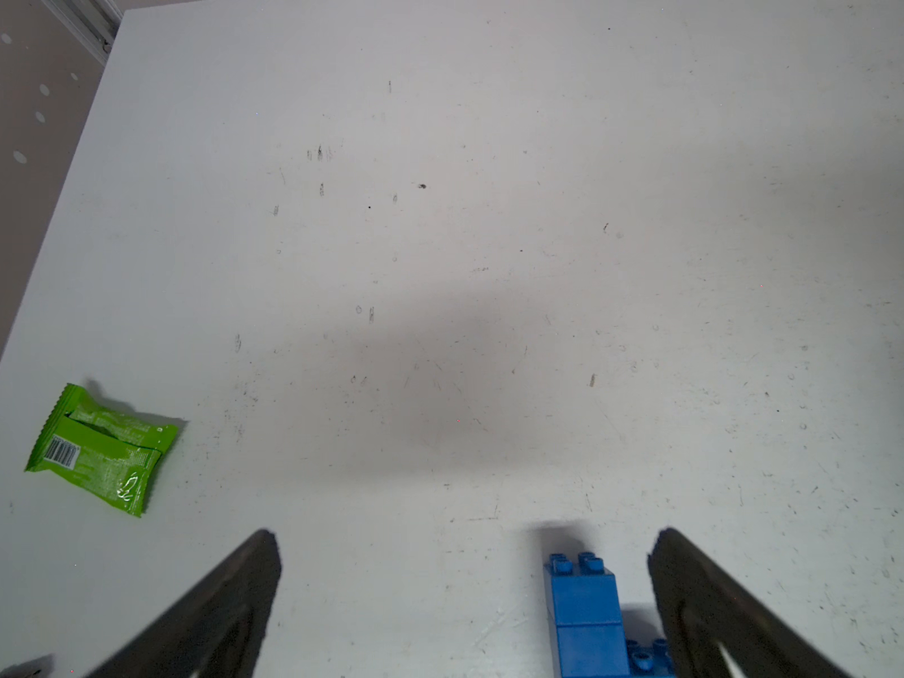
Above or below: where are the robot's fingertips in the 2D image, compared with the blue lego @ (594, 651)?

Above

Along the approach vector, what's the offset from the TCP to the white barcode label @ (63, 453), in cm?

12 centimetres

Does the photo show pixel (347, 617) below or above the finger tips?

Below

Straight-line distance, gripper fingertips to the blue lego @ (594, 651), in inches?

5 inches

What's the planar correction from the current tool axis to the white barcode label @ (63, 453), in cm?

Left by 25 centimetres and down by 9 centimetres

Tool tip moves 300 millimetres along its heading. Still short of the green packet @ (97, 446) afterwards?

No

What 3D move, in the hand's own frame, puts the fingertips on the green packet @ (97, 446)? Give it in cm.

Left by 23 centimetres, down by 8 centimetres and forward by 12 centimetres

